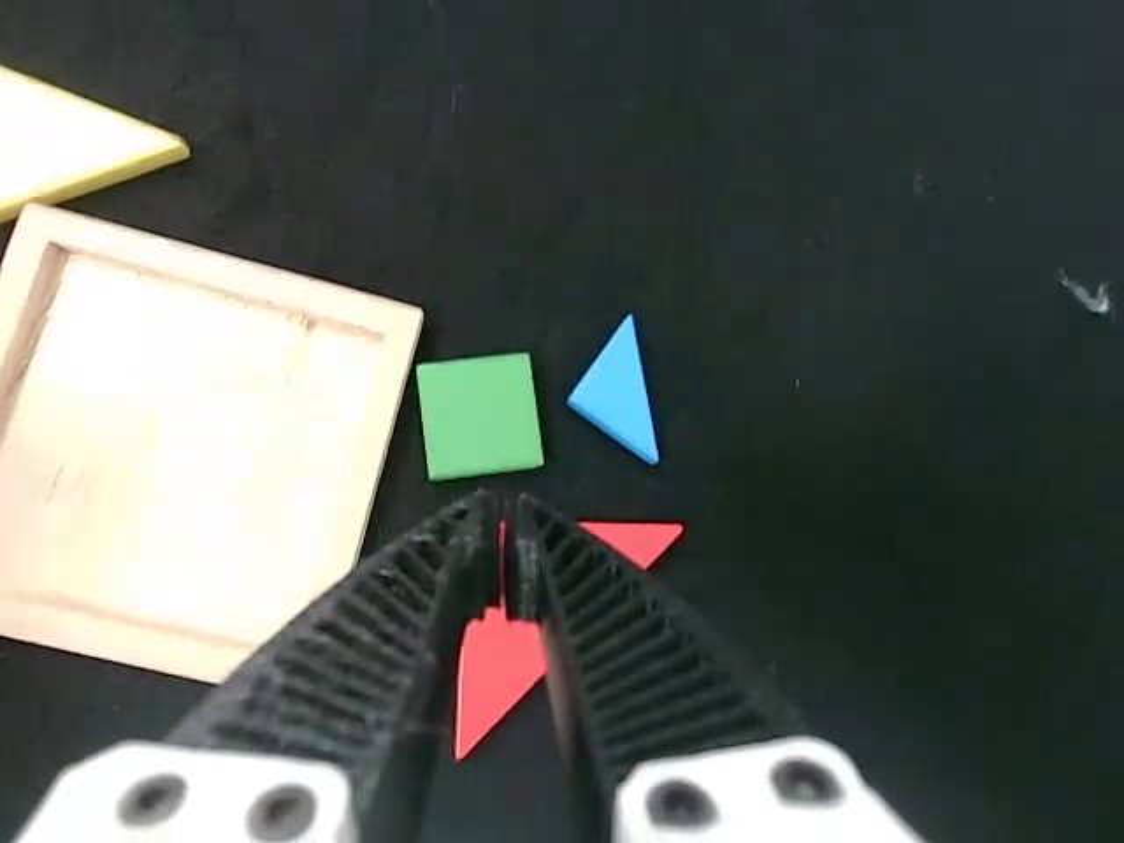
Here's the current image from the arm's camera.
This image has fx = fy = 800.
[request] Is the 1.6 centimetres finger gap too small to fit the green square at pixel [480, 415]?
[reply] Yes.
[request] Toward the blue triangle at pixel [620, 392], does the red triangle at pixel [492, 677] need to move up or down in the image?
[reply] Up.
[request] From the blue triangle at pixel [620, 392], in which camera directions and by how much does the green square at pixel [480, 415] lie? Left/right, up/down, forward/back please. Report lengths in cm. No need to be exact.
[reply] Left: 4 centimetres / down: 1 centimetre / back: 1 centimetre.
